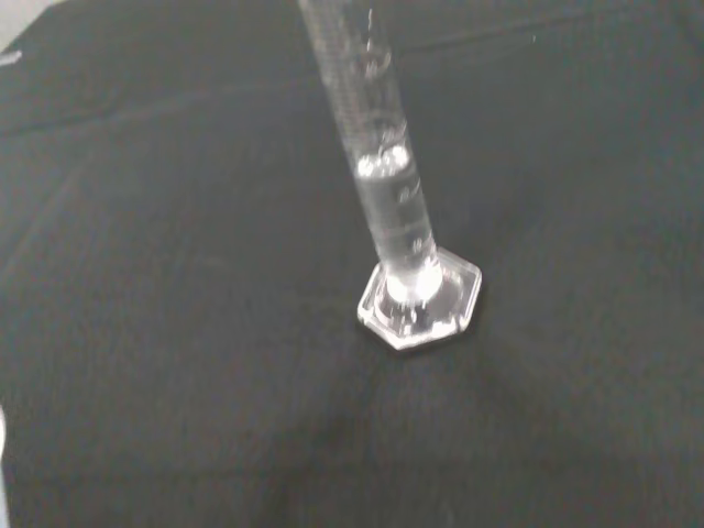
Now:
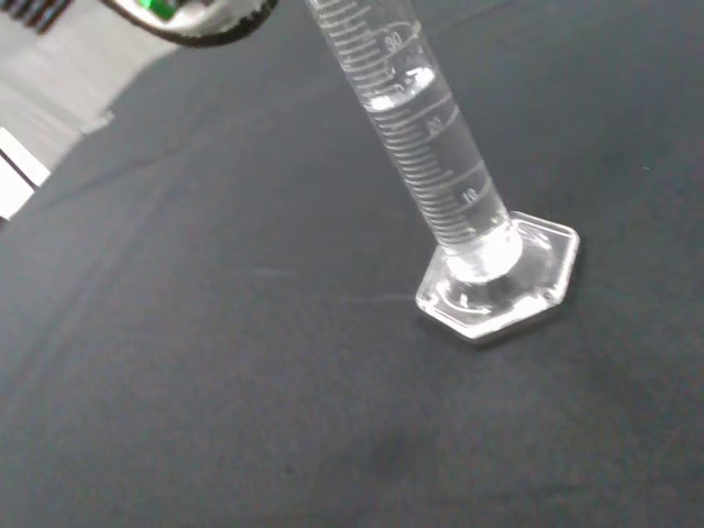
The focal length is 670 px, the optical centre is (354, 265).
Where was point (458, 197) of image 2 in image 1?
[408, 243]
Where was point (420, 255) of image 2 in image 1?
[357, 271]
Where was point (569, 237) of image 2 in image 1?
[476, 275]
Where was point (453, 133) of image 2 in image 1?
[414, 198]
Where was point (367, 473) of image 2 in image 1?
[314, 442]
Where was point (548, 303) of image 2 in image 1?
[457, 328]
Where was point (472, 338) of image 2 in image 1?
[398, 348]
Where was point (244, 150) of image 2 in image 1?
[183, 133]
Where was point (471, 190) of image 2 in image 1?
[419, 239]
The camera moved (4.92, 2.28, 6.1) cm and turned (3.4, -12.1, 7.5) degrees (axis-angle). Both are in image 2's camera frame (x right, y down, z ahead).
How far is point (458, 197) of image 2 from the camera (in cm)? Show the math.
In image 1: (408, 243)
Lens distortion: small
With the camera's turn undone = (408, 243) rotated by (-3.4, 12.1, -7.5) degrees = (554, 266)
Parallax in x = 554 − 458 = 96 px
Pixels from centre = 554 − 354 = 200 px
Depth = (focal length × move right − pixels from centre × move ahead) / parallax = (670 × 4.92 − 200 × 6.1) / 96 = (3296.4 − 1220) / 96 = 2076.4 / 96 = 21.6 cm
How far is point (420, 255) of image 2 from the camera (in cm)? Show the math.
In image 1: (357, 271)
Lens distortion: small
With the camera's turn undone = (357, 271) rotated by (-3.4, 12.1, -7.5) degrees = (504, 302)
Parallax in x = 504 − 420 = 84 px
Pixels from centre = 504 − 354 = 150 px
Depth = (focal length × move right − pixels from centre × move ahead) / parallax = (670 × 4.92 − 150 × 6.1) / 84 = (3296.4 − 915) / 84 = 2381.4 / 84 = 28.4 cm
